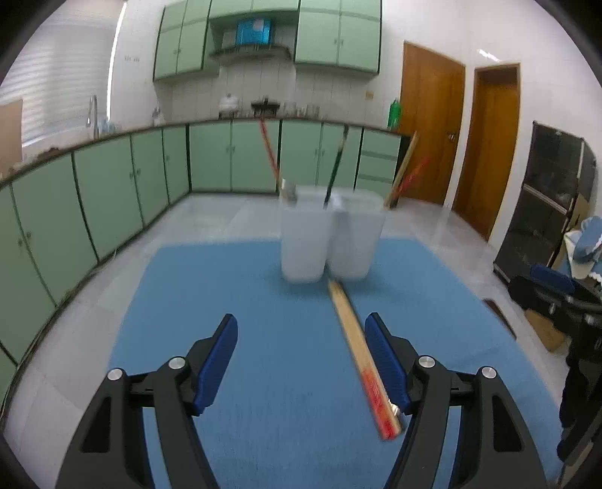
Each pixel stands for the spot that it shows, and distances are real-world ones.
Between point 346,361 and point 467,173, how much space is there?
9.821 ft

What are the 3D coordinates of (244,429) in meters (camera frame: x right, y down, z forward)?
(-0.051, 0.160, 0.163)

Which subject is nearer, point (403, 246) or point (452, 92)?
point (403, 246)

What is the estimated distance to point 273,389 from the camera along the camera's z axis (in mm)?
203

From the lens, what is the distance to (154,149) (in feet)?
4.553

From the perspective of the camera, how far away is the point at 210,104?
2.094m

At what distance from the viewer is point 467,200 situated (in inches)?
90.20

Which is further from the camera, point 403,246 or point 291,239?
point 403,246

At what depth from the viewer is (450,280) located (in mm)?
380

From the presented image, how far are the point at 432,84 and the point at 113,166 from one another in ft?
10.261

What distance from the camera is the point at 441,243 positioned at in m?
1.629

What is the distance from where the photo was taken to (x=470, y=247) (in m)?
1.635

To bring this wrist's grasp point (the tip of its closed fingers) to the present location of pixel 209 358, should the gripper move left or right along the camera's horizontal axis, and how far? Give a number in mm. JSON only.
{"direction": "left", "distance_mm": 35}

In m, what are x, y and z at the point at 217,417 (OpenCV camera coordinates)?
(-0.078, 0.153, 0.168)

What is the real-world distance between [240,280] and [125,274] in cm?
114.7

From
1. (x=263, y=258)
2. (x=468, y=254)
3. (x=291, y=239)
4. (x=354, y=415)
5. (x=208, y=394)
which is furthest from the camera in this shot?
(x=468, y=254)

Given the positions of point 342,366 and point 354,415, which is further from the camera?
point 342,366

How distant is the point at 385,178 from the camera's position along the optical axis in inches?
78.48

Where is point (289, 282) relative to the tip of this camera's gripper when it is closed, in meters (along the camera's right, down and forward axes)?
(-0.016, 0.006, 0.217)

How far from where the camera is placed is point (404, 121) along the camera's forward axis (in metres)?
2.094

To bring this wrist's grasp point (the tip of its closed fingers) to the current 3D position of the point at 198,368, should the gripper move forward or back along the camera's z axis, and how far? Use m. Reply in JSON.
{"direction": "back", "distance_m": 0.059}

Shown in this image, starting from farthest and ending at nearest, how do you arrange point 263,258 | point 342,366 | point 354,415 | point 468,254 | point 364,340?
point 468,254 → point 263,258 → point 364,340 → point 342,366 → point 354,415

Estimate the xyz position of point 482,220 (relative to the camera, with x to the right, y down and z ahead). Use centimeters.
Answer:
(203.7, -38.4, 196.0)

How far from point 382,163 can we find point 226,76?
1963mm

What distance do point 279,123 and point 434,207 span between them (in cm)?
203.2

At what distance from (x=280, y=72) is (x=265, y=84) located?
0.709ft

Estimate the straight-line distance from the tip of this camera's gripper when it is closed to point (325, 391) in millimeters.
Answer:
131
